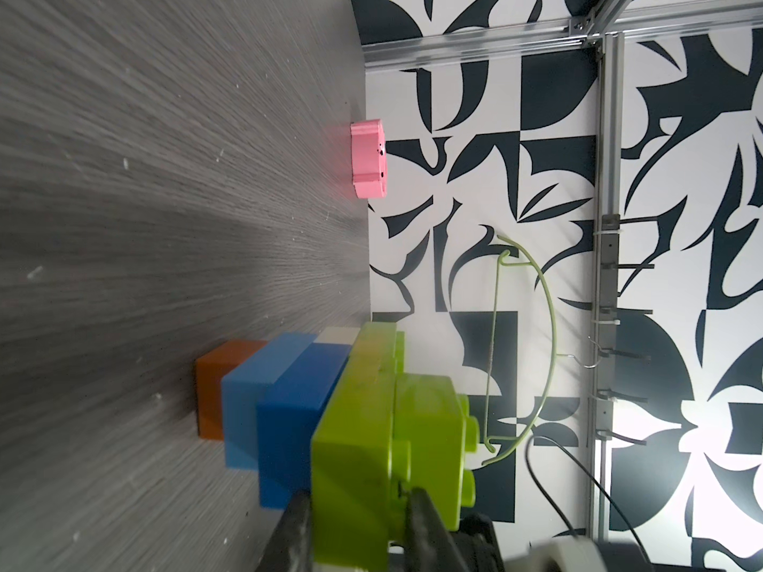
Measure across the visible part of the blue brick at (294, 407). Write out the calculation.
Physical size ≈ 6.3 cm
Edge pixels: (267, 507), (313, 344)
Size in pixels = √((313 − 267)² + (507 − 344)²) = 169 px
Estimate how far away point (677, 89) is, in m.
0.630
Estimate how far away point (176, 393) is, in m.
0.131
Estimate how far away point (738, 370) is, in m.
0.651
